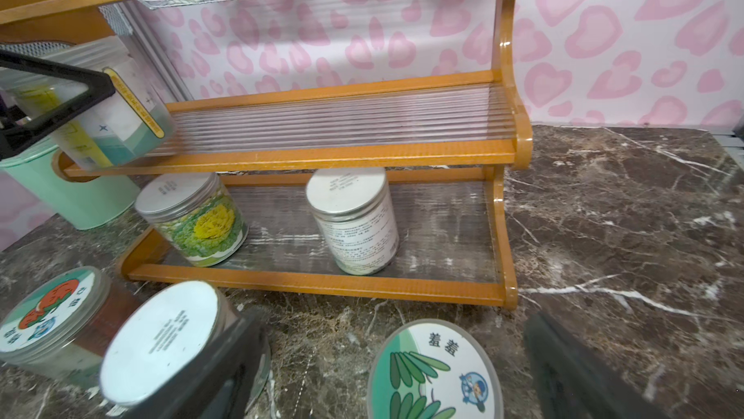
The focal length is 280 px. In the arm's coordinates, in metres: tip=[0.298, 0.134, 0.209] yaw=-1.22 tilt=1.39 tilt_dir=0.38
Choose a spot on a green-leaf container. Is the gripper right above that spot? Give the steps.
Green-leaf container: pixel (434, 374)
Spot straight below the gripper: below the image
Offset right in the image ≈ 0.010 m
Offset up in the image ≈ 0.025 m
Image right, in the arm's axes = (cos(yaw), sin(yaw)) = (cos(-1.22), sin(-1.22)) = (0.344, -0.939)
Image up, in the arm's axes = (-sin(yaw), cos(yaw)) = (0.939, 0.344)
Move = offset right × image right + offset up × image up = 0.010 × (0.344, -0.939) + 0.025 × (0.939, 0.344) = (0.027, -0.001) m
New position = tip + move = (0.298, 0.134) + (0.027, -0.001) = (0.325, 0.133) m
Distance to move = √(0.027² + (-0.001)²) = 0.027 m
Lined up (within 0.02 m)? 0.027 ≥ 0.02, so no
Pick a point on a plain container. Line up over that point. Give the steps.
Plain container: pixel (161, 340)
Spot straight below the gripper: below the image
Offset right in the image ≈ -0.199 m
Offset up in the image ≈ 0.050 m
Image right, in the arm's axes = (cos(yaw), sin(yaw)) = (cos(-1.22), sin(-1.22)) = (0.344, -0.939)
Image up, in the arm's axes = (-sin(yaw), cos(yaw)) = (0.939, 0.344)
Move = offset right × image right + offset up × image up = -0.199 × (0.344, -0.939) + 0.050 × (0.939, 0.344) = (-0.022, 0.204) m
New position = tip + move = (0.298, 0.134) + (-0.022, 0.204) = (0.276, 0.338) m
Distance to move = √((-0.022)² + 0.204²) = 0.205 m
Lined up before the move (within 0.02 m)? 0.205 ≥ 0.02, so no
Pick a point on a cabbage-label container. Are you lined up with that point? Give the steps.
Cabbage-label container: pixel (195, 217)
Spot straight below the gripper: below the image
Offset right in the image ≈ -0.249 m
Offset up in the image ≈ 0.180 m
Image right, in the arm's axes = (cos(yaw), sin(yaw)) = (cos(-1.22), sin(-1.22)) = (0.344, -0.939)
Image up, in the arm's axes = (-sin(yaw), cos(yaw)) = (0.939, 0.344)
Move = offset right × image right + offset up × image up = -0.249 × (0.344, -0.939) + 0.180 × (0.939, 0.344) = (0.083, 0.296) m
New position = tip + move = (0.298, 0.134) + (0.083, 0.296) = (0.381, 0.430) m
Distance to move = √(0.083² + 0.296²) = 0.307 m
Lined up (within 0.02 m)? 0.307 ≥ 0.02, so no
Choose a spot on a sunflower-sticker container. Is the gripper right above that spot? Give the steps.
Sunflower-sticker container: pixel (105, 119)
Spot straight below the gripper: below the image
Offset right in the image ≈ -0.229 m
Offset up in the image ≈ 0.153 m
Image right, in the arm's axes = (cos(yaw), sin(yaw)) = (cos(-1.22), sin(-1.22)) = (0.344, -0.939)
Image up, in the arm's axes = (-sin(yaw), cos(yaw)) = (0.939, 0.344)
Move = offset right × image right + offset up × image up = -0.229 × (0.344, -0.939) + 0.153 × (0.939, 0.344) = (0.065, 0.268) m
New position = tip + move = (0.298, 0.134) + (0.065, 0.268) = (0.363, 0.402) m
Distance to move = √(0.065² + 0.268²) = 0.276 m
Lined up (within 0.02 m)? 0.276 ≥ 0.02, so no
